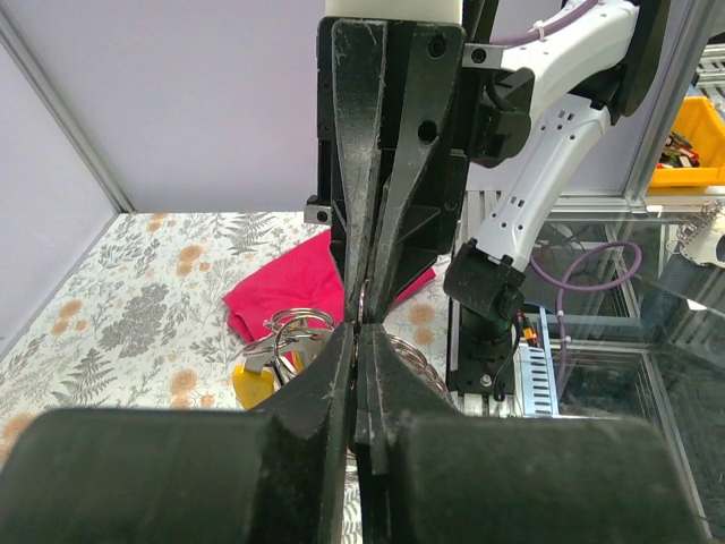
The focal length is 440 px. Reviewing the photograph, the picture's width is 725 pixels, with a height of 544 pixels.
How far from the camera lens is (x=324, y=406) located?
0.079 meters

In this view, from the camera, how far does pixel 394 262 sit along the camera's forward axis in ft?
0.578

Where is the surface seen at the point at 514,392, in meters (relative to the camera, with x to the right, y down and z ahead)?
(0.186, 0.143, 0.548)

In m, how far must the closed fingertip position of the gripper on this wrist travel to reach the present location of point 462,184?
0.095

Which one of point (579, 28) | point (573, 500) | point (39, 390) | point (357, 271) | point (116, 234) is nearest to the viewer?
point (573, 500)

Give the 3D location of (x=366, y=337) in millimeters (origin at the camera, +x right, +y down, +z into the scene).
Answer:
(0, 17, 126)

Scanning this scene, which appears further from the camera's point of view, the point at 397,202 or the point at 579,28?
the point at 579,28

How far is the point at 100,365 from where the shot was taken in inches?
26.17

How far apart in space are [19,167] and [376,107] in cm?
84.7

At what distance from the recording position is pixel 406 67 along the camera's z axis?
17.6 centimetres

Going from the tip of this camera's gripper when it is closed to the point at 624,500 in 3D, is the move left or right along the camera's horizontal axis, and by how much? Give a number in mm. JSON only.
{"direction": "right", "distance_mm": 22}

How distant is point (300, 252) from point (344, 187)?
59.1 cm

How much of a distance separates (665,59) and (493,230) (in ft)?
1.256

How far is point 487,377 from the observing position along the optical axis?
55.1cm

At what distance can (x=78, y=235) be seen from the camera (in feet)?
2.864

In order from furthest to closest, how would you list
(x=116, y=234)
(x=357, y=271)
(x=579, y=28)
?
(x=116, y=234), (x=579, y=28), (x=357, y=271)

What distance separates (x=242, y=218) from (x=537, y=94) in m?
0.641

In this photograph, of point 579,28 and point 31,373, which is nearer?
point 579,28

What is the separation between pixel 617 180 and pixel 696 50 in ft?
0.729

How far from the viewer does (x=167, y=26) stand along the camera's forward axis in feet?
2.244

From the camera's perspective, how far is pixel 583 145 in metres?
0.468

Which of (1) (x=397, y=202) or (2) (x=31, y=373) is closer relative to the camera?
(1) (x=397, y=202)

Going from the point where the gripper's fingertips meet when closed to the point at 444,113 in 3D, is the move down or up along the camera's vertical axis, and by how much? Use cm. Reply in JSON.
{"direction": "up", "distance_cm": 8.1}

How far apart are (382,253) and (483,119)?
0.180 m

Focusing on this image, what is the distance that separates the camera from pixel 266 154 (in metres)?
0.829

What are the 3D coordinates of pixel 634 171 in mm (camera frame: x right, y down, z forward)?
(448, -177, 725)

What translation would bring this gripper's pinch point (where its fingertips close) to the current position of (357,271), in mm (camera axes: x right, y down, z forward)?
(1, -21, 5)
